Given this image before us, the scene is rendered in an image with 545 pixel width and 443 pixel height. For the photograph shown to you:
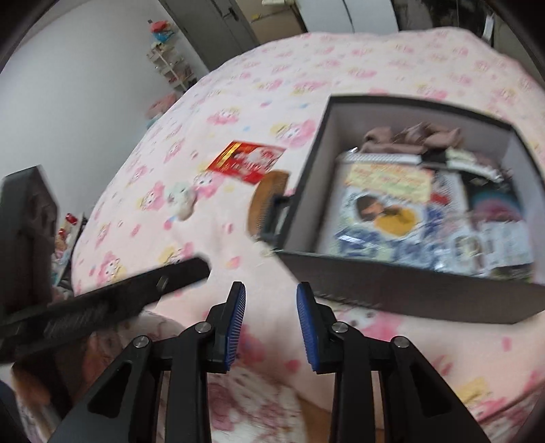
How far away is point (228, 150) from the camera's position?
40.9cm

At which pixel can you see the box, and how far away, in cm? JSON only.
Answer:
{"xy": [392, 290], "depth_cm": 13.4}

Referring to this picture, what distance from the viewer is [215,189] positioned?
366 millimetres

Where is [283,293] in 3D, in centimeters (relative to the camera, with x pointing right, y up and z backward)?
(1.6, -6.8, -23.4)

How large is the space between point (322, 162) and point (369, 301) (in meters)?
0.150

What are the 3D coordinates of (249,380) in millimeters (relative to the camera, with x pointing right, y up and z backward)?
(-19, -138, -162)

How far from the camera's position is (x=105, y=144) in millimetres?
1403

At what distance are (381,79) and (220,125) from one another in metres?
0.432

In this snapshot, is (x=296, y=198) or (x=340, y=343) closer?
(x=340, y=343)

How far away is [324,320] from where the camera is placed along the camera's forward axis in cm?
8.7

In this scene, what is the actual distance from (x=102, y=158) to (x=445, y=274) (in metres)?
2.259

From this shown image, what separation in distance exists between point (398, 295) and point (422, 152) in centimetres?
18.7

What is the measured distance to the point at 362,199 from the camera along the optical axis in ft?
0.707

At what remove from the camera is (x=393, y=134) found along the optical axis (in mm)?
235

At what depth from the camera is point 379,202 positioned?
205 millimetres

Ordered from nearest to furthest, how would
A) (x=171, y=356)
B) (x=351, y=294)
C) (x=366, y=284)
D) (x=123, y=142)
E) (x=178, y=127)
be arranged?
(x=171, y=356), (x=366, y=284), (x=351, y=294), (x=178, y=127), (x=123, y=142)

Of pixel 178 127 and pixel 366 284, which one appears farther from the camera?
pixel 178 127

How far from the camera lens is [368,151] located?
24.2 centimetres
